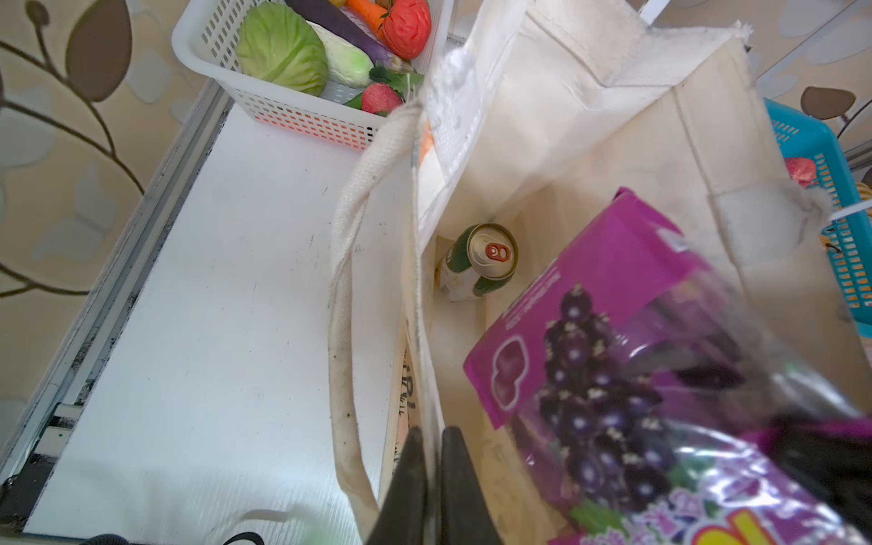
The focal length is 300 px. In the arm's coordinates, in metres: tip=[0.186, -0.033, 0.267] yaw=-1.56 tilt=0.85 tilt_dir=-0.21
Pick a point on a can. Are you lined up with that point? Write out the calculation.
Can: pixel (477, 267)
Where the gripper would land if lowered straight down: (374, 409)
Gap right in the picture: about 0.080 m
Gap up in the picture: about 0.118 m
Picture right, in the arm's axes = (cos(yaw), sin(yaw)) = (cos(-1.56), sin(-1.56)) = (0.011, -1.000)
Picture up, in the arm's axes = (-sin(yaw), cos(yaw)) = (1.000, 0.011)
Move = gap right * picture right + gap up * picture up = 0.080 * (0.011, -1.000) + 0.118 * (1.000, 0.011) = (0.119, -0.079) m
Target = tip + move = (0.186, -0.033) + (0.119, -0.079) = (0.305, -0.112) m
Length of the move = sqrt(0.119^2 + (-0.079)^2) = 0.143 m
Lined up (within 0.02 m)? 0.143 >= 0.02, so no
